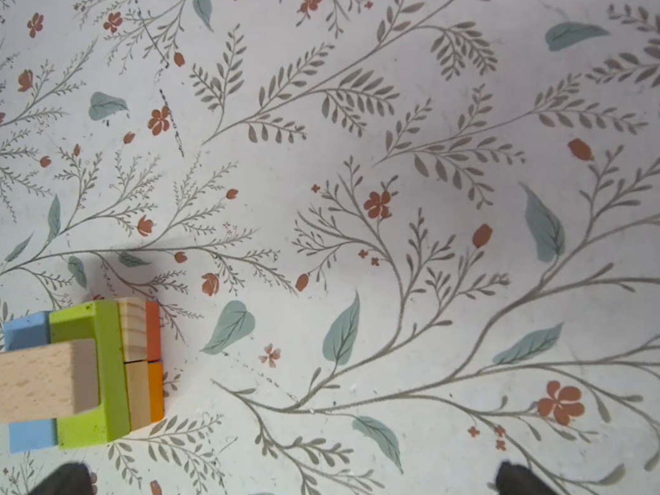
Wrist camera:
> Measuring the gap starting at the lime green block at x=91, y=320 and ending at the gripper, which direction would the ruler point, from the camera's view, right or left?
right
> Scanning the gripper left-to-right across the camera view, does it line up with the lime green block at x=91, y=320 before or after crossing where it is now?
before
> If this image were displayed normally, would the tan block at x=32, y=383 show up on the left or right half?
left
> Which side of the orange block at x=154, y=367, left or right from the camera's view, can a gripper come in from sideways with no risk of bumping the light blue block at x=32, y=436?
right
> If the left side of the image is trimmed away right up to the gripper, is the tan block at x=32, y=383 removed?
yes
